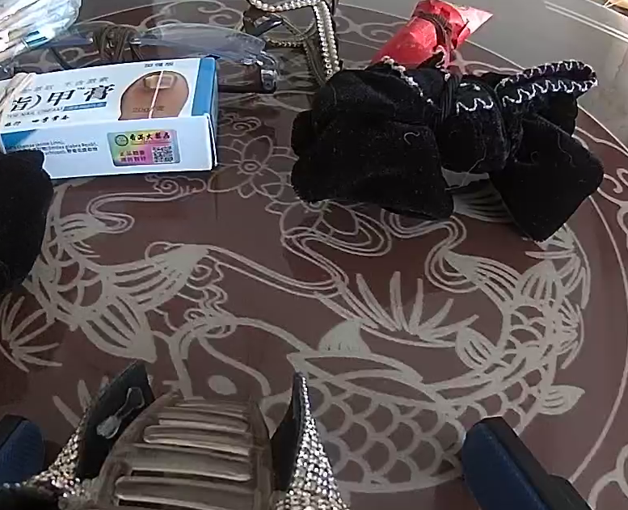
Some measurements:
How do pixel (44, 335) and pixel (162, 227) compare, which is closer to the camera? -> pixel (44, 335)
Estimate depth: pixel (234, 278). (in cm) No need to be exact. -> 14
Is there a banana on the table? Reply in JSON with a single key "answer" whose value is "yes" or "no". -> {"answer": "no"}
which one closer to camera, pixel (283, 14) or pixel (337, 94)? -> pixel (337, 94)
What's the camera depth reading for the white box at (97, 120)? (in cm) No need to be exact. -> 14
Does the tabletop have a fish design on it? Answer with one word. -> Yes
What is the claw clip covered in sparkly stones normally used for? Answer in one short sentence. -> It is used for holding hair in place.
